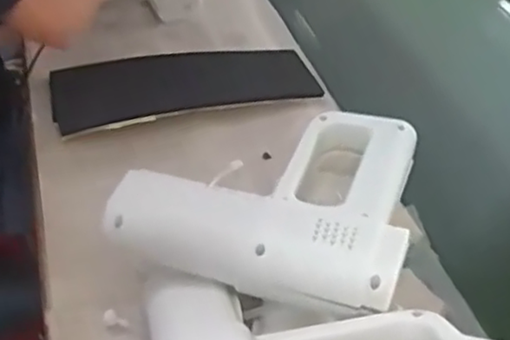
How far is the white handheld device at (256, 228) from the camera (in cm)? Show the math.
Endpoints: (108, 200), (408, 244)
Physical span ≈ 23.8 cm
Span in the image = sqrt((408 - 108)^2 + (244 - 200)^2) = 303 px
Focal length ≈ 670 px
Distance = focal length * physical span / span in the image = 670 * 23.8 / 303 = 52.6 cm
